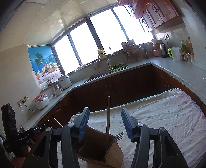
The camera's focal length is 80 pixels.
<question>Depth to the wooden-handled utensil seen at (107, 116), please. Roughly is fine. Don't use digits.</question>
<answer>fourteen centimetres</answer>
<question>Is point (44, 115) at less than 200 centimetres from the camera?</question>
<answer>yes</answer>
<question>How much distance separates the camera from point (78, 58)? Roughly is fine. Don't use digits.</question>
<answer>one hundred ninety centimetres</answer>
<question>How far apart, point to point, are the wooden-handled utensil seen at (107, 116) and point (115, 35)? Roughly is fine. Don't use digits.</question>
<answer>one hundred eighty-four centimetres</answer>
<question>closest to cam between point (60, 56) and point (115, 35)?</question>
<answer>point (115, 35)</answer>
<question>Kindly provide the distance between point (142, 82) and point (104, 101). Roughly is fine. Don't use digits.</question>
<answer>sixty-nine centimetres</answer>
